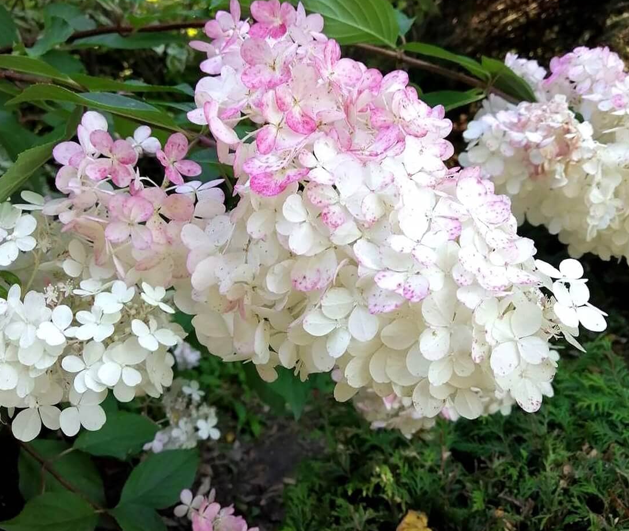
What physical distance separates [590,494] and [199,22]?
0.88m

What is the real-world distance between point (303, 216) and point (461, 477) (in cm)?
77

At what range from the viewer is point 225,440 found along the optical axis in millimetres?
1981

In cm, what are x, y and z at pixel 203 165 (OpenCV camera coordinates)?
(-12, -11, 69)

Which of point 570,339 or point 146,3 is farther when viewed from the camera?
point 146,3

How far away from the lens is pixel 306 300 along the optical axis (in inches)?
17.3

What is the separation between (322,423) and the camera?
154cm

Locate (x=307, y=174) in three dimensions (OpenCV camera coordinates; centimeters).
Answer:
(0, -6, 41)

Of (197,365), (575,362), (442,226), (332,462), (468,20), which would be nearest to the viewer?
(442,226)

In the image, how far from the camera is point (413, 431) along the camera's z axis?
3.49 feet

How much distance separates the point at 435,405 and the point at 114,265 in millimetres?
274

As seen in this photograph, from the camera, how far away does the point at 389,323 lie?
415 millimetres

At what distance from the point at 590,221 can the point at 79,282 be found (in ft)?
1.85

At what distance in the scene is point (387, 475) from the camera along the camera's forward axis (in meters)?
1.02

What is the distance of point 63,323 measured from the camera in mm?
452

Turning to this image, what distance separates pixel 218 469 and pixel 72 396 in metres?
1.54

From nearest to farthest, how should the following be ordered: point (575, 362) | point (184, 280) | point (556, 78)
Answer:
point (184, 280), point (556, 78), point (575, 362)

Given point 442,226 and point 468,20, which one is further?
point 468,20

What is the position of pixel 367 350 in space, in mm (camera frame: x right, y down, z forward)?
(37, 59, 420)

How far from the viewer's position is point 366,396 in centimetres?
105

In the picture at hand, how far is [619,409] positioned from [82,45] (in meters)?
1.04

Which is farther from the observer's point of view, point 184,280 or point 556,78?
point 556,78

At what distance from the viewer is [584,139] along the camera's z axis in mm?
705
